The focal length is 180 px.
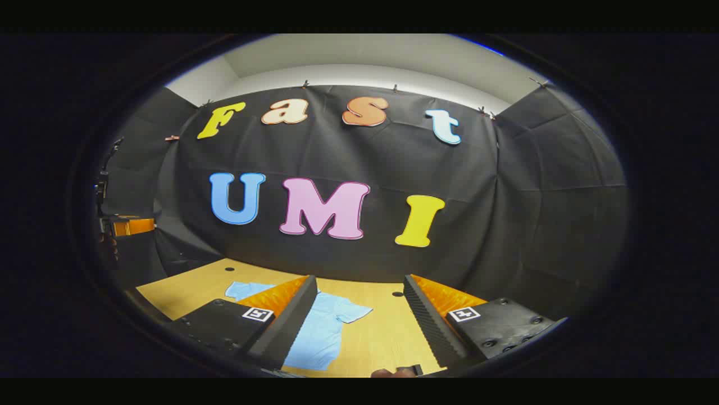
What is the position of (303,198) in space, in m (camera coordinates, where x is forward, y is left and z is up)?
(0.747, 0.249, 0.043)

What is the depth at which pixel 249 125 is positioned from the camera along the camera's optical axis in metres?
0.674

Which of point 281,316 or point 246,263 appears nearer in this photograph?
point 281,316

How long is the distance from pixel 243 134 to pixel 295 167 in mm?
348

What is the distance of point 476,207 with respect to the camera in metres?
0.736

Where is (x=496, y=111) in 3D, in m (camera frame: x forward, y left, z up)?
(0.721, -0.848, 0.675)

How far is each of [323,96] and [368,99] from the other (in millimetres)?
219

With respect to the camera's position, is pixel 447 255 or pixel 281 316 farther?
pixel 447 255

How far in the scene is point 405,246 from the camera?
0.775m

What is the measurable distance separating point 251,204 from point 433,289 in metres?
0.800

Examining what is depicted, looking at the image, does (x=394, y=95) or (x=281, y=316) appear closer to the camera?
(x=281, y=316)

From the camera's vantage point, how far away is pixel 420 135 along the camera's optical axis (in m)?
0.699

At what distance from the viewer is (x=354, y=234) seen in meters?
0.772

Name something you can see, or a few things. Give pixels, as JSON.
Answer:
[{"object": "table", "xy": [381, 332]}, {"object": "shirt", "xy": [325, 328]}]

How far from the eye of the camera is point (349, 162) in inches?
28.59

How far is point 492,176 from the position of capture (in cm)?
70.8

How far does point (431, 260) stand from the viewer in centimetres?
78.5

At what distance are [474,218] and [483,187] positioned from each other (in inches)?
6.93
